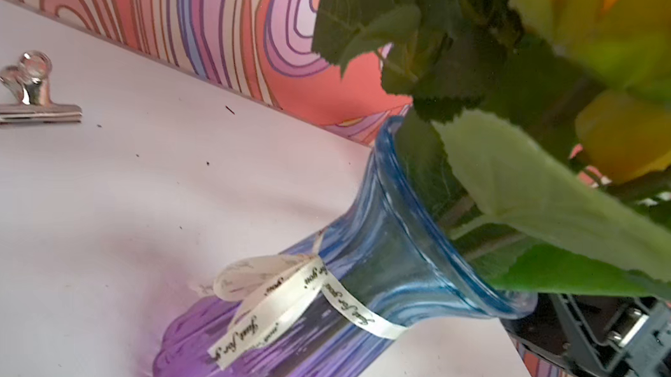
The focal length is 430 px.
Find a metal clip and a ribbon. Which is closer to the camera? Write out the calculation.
Metal clip: pixel (24, 77), depth ≈ 33.6 cm
Ribbon: pixel (279, 284), depth ≈ 18.8 cm
Compare the depths: 18.8 < 33.6
Closer: ribbon
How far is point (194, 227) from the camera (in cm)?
39.3
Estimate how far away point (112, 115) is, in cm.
40.4
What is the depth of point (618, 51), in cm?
8.1
